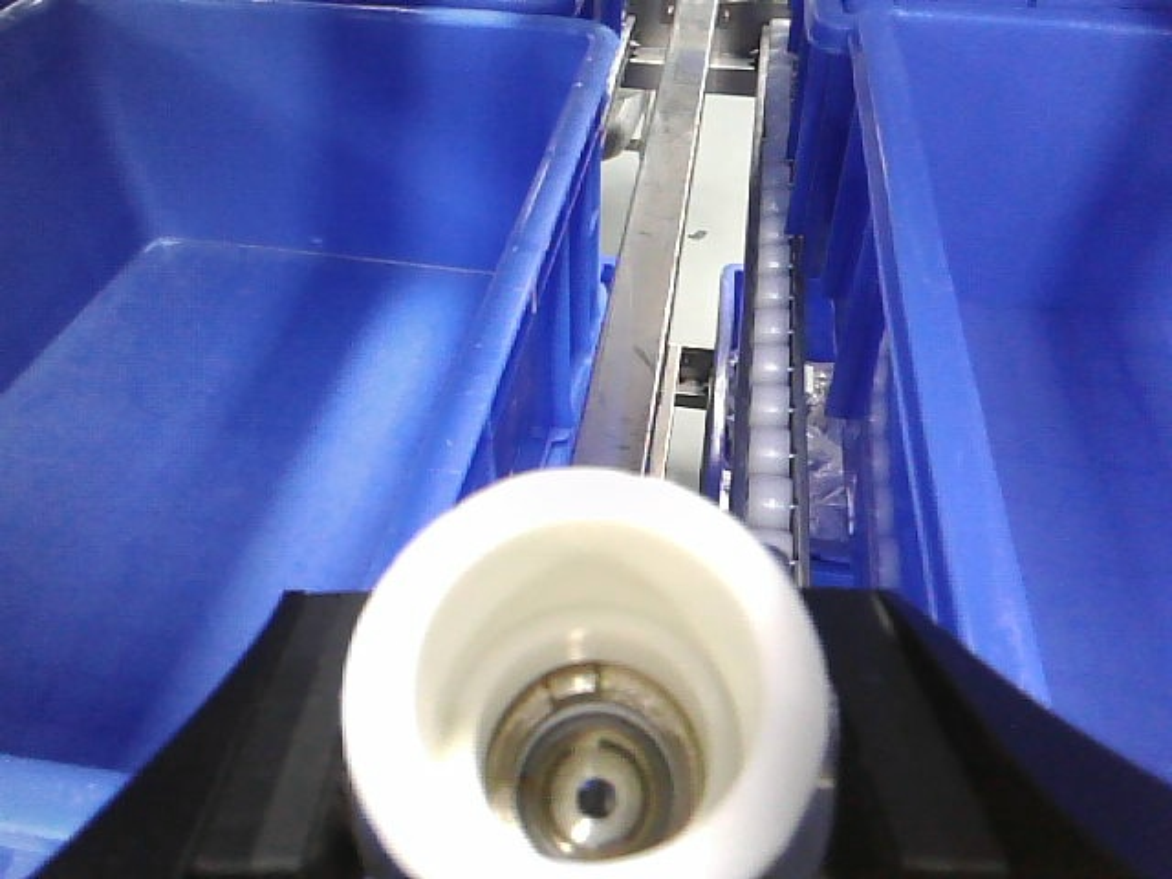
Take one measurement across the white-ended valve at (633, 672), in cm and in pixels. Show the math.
Actual size ≈ 4.4 cm
Edge pixels: (347, 672), (824, 672)
Size in the image = 824 − 347 = 477 px
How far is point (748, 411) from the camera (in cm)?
53.4
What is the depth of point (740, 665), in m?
0.09
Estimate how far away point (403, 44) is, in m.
0.51
